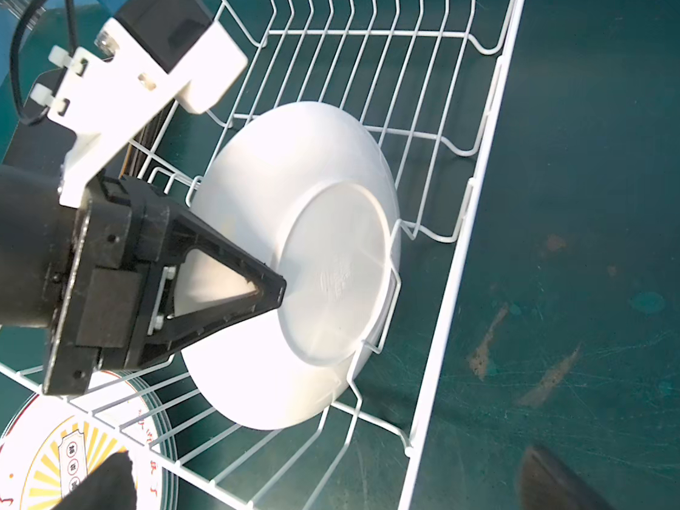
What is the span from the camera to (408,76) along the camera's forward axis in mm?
408

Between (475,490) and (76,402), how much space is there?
345 millimetres

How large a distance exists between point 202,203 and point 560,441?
0.901 feet

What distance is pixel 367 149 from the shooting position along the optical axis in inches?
10.85

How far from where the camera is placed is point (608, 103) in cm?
35.1

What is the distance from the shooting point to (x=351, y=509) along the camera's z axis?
1.022 ft

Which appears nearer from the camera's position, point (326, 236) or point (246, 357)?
point (246, 357)

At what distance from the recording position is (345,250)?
25.9 cm

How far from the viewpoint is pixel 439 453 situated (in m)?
0.307

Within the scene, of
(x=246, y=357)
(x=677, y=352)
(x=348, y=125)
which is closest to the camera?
(x=246, y=357)

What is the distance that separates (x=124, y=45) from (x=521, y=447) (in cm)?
32.1

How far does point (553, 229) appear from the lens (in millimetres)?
333

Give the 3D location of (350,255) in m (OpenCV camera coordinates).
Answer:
(0.006, -0.001, 0.263)

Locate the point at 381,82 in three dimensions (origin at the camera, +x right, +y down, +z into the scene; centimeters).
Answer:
(4.2, -16.6, 41.4)

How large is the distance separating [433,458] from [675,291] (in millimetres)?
200

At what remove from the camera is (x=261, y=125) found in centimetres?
22.9

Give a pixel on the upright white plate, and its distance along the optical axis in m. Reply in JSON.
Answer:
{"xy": [331, 281], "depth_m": 0.252}

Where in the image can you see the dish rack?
[463, 243]

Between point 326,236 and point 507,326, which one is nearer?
point 326,236
